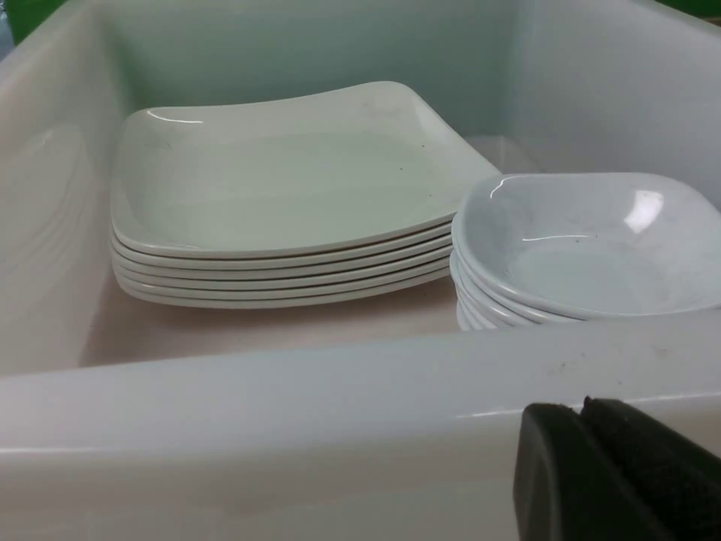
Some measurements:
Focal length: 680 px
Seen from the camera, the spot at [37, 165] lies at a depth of 35 centimetres.
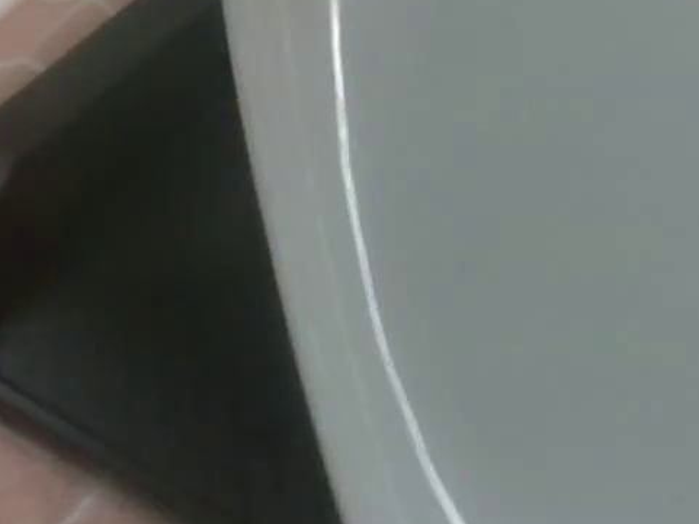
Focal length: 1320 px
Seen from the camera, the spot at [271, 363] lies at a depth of 43 centimetres.
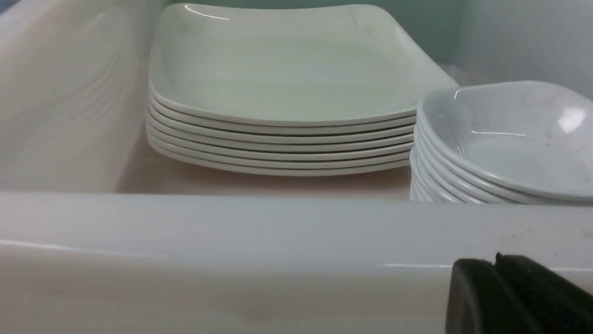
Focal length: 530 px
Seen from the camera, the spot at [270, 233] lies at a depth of 14 centimetres.
